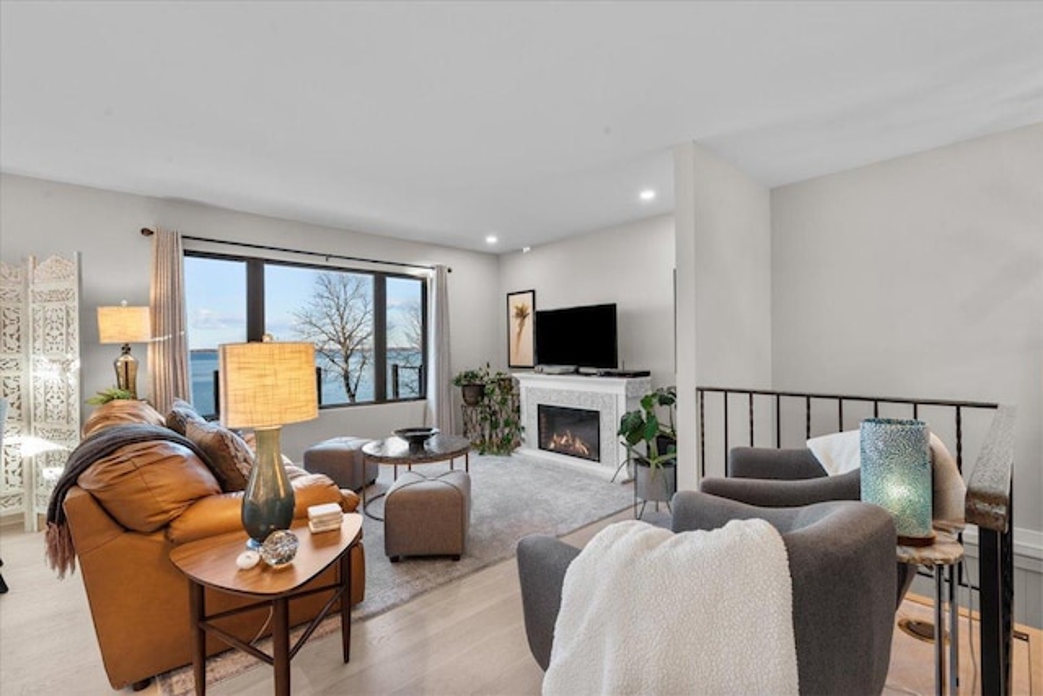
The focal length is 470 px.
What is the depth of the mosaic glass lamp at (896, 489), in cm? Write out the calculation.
Endpoints: (896, 418), (899, 543)
Physical size ~ 31.7 cm
Apparent size = sqrt((899 - 896)**2 + (543 - 418)**2) = 125 px
Distance = focal length * physical size / apparent size = 470 * 31.7 / 125 = 119.2 cm
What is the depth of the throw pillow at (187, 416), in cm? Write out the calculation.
Endpoints: (172, 404), (206, 422)
Physical size ~ 21.7 cm
Apparent size = sqrt((206 - 172)**2 + (422 - 404)**2) = 38 px
Distance = focal length * physical size / apparent size = 470 * 21.7 / 38 = 268.4 cm
